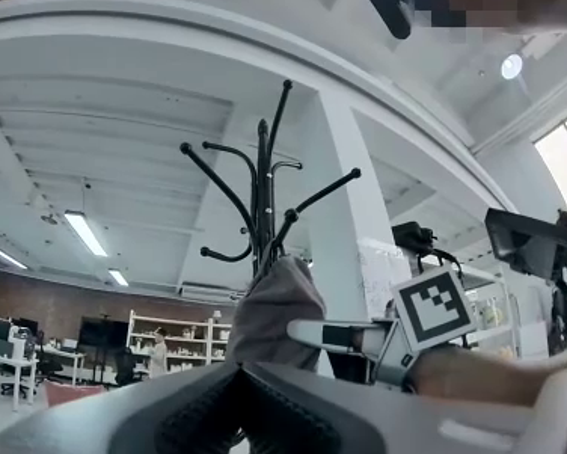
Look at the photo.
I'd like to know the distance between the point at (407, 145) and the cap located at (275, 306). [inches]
Looks like 62.5 in.

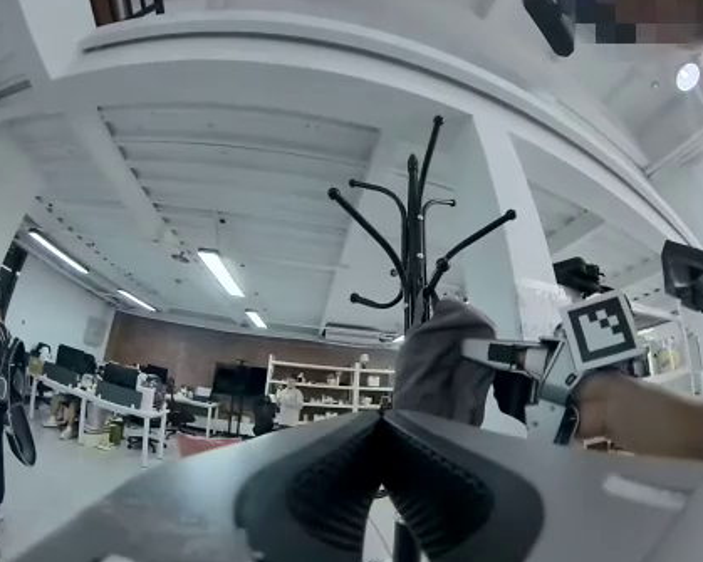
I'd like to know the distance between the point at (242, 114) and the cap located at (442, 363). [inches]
Looks like 66.4 in.

